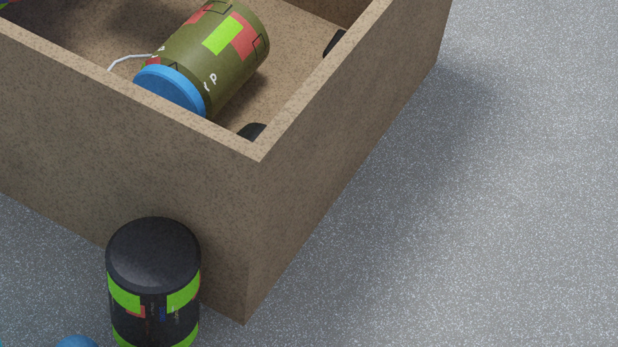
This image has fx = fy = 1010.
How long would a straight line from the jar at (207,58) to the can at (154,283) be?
Roughly 27.8 centimeters.

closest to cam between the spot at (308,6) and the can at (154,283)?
The can at (154,283).

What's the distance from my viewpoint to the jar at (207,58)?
Roughly 96.3 centimeters.

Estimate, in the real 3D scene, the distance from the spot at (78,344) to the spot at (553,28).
Roughly 66.6 centimeters.

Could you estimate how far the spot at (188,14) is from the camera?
Roughly 112.0 centimeters.

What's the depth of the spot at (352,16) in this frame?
Roughly 111.2 centimeters.

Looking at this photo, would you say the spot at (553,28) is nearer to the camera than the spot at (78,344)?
No.

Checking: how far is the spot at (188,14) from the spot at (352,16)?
Roughly 18.1 centimeters.

